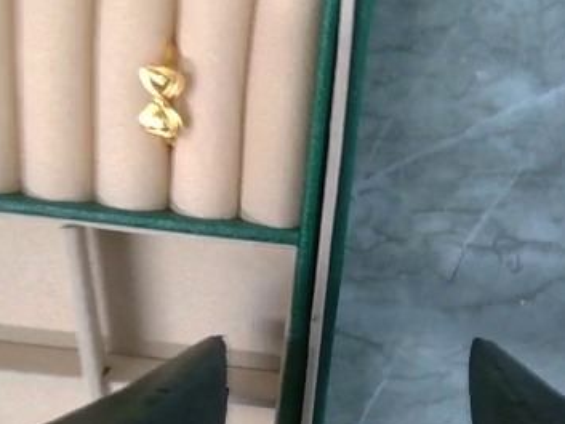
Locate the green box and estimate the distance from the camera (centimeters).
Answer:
x=320, y=240, 13.8 cm
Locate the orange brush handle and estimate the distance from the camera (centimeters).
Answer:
not in this picture
